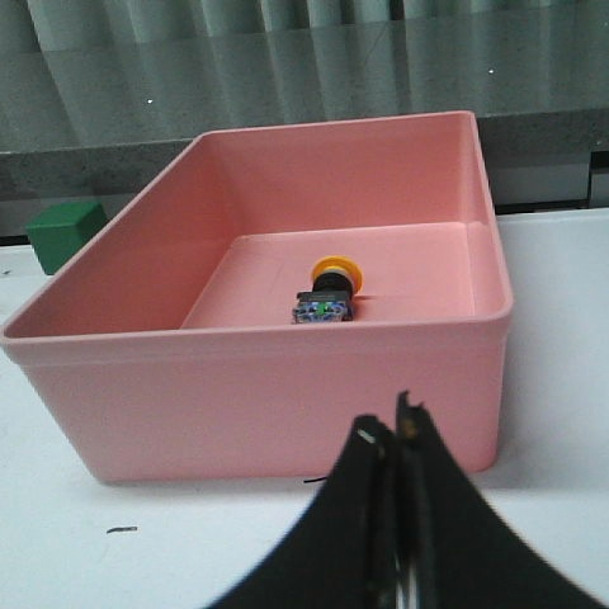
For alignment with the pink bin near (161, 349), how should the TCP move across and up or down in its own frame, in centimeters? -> 10.3cm left and 5.3cm down
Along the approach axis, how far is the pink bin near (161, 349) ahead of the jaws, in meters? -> 0.157m
